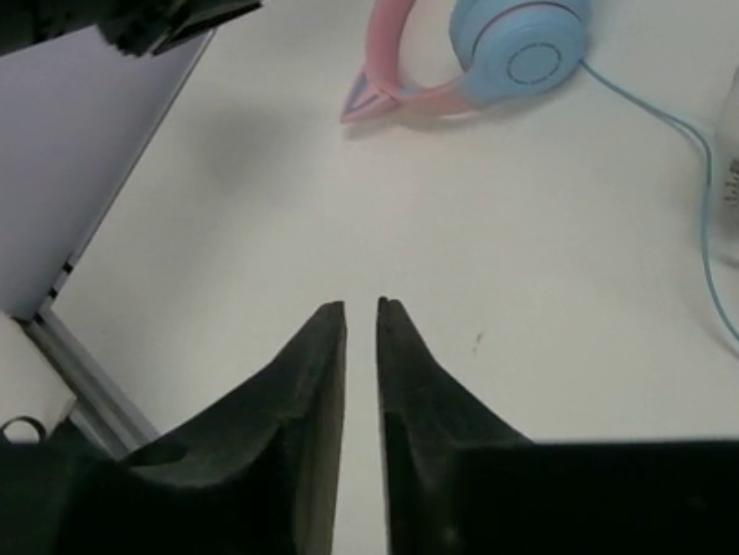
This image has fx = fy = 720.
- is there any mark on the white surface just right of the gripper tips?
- yes, there's a small dark smudge on it.
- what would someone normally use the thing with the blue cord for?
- listening to music or other audio
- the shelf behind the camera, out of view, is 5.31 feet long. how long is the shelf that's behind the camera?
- the shelf is 5.31 feet long.
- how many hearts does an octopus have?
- three
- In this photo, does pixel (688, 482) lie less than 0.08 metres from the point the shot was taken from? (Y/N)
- Y.
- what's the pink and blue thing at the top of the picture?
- it's a pair of headphones with a pointy cat-ear shape on the band.
